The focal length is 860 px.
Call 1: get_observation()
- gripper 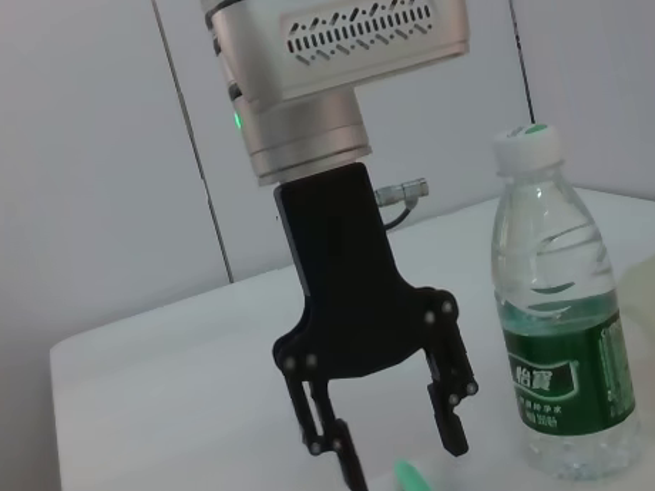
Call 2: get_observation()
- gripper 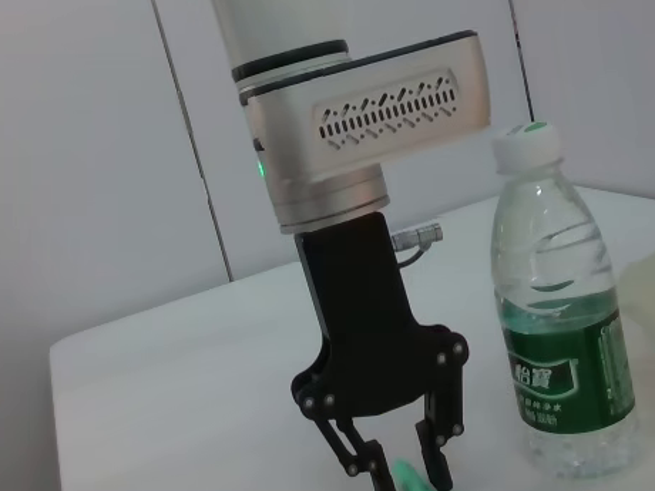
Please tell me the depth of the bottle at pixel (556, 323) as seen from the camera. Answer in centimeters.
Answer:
41.6
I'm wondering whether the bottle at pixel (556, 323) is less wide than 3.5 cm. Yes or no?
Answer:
No
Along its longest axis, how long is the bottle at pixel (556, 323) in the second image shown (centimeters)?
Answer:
17.7
